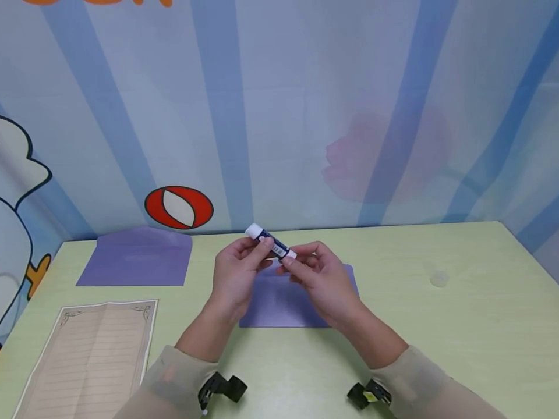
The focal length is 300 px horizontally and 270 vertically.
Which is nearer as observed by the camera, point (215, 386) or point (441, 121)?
point (215, 386)

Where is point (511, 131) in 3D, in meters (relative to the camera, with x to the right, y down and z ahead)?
(0.391, -0.146, 0.543)

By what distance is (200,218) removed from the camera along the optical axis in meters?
0.654

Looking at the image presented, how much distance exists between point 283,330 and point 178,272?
0.806ft

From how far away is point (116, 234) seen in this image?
63.7 cm

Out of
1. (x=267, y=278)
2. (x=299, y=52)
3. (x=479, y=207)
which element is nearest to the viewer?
(x=299, y=52)

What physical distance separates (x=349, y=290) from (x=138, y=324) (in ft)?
1.200

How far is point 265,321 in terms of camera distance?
0.526 meters

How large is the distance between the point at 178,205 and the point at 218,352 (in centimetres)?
33.8

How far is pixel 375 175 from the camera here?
1.938ft

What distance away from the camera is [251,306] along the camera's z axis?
0.549 meters

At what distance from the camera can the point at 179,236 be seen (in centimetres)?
64.8

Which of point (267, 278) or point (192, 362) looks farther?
point (267, 278)

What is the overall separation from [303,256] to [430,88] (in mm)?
342

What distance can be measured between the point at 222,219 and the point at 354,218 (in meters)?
0.296

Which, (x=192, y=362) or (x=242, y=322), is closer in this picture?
(x=192, y=362)

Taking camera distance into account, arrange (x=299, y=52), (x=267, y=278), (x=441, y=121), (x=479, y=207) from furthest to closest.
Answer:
(x=479, y=207), (x=267, y=278), (x=441, y=121), (x=299, y=52)

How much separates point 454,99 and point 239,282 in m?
0.447

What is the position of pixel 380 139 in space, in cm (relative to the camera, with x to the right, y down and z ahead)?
(16.9, -13.0, 52.4)

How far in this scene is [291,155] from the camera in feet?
1.818

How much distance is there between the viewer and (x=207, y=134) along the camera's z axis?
49.4cm

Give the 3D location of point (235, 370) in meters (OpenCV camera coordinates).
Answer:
(-0.069, 0.278, 0.466)

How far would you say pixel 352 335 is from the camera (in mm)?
420
